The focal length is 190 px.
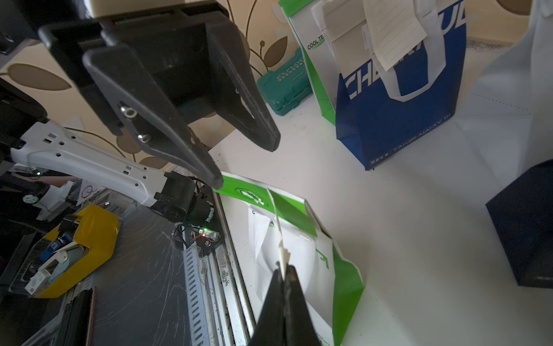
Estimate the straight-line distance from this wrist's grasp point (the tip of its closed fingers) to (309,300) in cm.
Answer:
7.1

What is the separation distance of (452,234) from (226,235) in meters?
0.423

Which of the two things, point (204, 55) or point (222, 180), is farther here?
point (204, 55)

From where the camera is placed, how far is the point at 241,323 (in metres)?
0.346

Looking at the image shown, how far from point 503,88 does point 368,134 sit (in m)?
0.160

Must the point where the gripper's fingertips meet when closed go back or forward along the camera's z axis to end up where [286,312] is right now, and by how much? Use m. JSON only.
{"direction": "back", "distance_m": 0.026}

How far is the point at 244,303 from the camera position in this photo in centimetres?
36.1

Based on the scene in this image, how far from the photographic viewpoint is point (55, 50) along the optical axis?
10.8 centimetres

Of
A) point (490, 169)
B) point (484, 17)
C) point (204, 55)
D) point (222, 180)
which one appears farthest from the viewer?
point (484, 17)

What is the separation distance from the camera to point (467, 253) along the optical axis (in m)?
0.265

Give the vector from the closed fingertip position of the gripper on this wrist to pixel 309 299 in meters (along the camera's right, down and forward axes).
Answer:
(0.021, 0.042, 0.053)

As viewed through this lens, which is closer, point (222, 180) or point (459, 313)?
point (222, 180)

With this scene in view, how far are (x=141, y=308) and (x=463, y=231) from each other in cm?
65.9

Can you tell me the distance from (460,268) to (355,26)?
328 millimetres

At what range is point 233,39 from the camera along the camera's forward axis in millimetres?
136

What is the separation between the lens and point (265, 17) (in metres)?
0.601

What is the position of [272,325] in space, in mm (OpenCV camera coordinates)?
(-3, 48, 63)

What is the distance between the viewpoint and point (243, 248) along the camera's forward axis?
0.425 m

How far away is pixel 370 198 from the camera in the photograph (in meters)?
0.357

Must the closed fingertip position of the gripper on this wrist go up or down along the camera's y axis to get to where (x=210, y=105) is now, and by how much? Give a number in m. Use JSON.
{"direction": "up", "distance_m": 0.105}

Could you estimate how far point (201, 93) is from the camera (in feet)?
0.553

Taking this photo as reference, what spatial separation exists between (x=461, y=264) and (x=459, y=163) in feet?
0.502

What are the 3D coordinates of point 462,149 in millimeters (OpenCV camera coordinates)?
(312, -31, 333)

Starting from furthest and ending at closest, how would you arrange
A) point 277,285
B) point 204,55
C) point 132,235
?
point 132,235
point 204,55
point 277,285

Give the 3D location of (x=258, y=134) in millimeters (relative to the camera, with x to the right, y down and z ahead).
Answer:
(-16, -24, 142)

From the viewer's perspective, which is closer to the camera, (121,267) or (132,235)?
(121,267)

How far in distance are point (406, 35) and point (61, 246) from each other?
38.88 inches
